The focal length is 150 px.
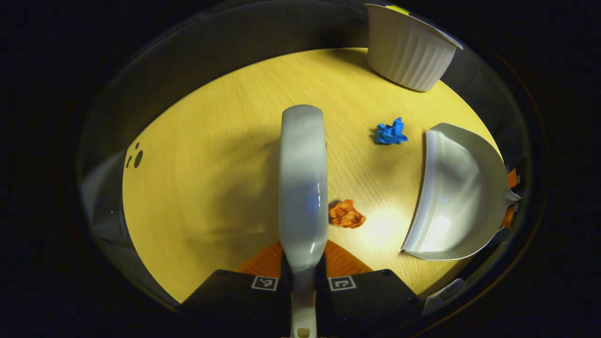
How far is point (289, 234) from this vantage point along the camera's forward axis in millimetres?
91

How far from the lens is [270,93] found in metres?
0.219

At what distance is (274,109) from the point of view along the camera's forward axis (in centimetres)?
20.7

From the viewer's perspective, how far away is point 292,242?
0.293 ft

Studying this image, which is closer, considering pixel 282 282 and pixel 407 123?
pixel 282 282

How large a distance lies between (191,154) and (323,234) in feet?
0.744

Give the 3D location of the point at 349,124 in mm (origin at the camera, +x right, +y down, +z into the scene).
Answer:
(67, -73, 189)

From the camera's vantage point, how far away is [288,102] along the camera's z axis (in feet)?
0.689

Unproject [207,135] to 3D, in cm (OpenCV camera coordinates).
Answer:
(-14.7, -6.5, 20.1)

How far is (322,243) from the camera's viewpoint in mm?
91

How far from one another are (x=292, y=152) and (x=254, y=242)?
125mm

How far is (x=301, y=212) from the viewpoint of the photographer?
0.304 feet

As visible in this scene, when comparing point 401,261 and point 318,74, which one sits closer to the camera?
point 401,261

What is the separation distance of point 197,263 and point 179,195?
0.120 m

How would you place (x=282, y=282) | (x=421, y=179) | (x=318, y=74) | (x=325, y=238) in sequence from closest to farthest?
(x=282, y=282) → (x=325, y=238) → (x=421, y=179) → (x=318, y=74)

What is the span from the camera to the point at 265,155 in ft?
0.600

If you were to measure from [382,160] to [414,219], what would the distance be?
98mm

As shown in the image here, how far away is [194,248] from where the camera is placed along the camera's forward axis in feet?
0.482

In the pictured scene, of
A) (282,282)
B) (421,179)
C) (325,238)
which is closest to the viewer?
(282,282)

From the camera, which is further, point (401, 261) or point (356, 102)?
point (356, 102)

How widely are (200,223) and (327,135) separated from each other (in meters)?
0.215

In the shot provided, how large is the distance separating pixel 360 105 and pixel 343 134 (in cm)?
7.5

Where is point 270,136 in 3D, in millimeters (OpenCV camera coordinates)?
(-39, -53, 191)
